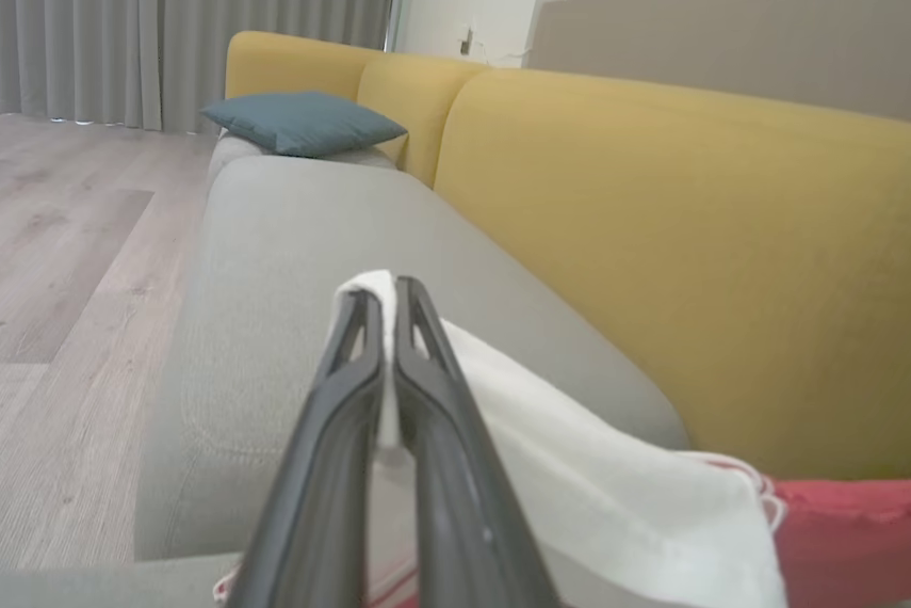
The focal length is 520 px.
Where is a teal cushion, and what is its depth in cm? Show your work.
Position in the image: (296, 123)
Endpoints: (217, 124), (397, 124)
Apparent size = 397 - 217 = 180 px
True size ≈ 55.5 cm
Distance = focal length × true size / apparent size = 520 × 55.5 / 180 = 160.3 cm
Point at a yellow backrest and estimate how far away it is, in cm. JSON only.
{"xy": [794, 249], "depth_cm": 51.5}
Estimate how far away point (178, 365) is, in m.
0.534
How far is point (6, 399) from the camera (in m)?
0.880
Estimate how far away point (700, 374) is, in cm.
60.3
